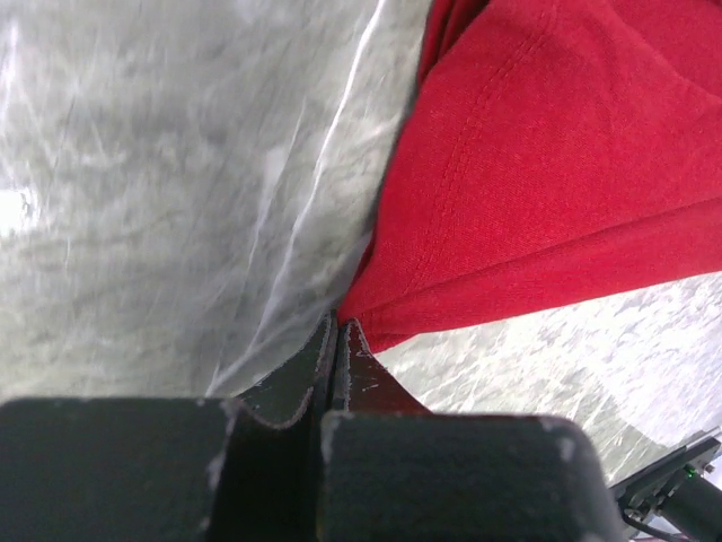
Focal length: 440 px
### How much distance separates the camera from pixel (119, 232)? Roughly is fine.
11 centimetres.

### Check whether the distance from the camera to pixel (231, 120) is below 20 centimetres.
Yep.

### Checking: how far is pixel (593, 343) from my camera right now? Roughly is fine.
27 centimetres.

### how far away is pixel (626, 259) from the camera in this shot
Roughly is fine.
23 centimetres.

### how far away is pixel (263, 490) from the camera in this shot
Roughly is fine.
5 centimetres.

